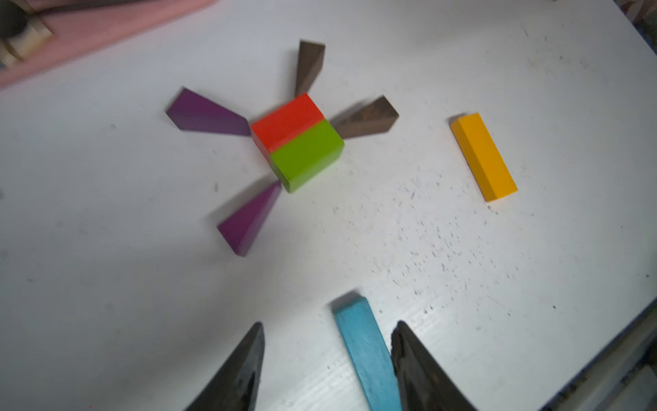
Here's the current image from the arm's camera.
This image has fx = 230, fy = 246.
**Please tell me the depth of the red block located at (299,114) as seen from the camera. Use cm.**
20.4 cm or so.

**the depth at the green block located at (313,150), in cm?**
The green block located at (313,150) sits about 19.8 cm away.

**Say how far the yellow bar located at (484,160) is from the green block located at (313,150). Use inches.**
About 7.2 in.

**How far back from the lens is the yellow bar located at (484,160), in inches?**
Roughly 9.5 in.

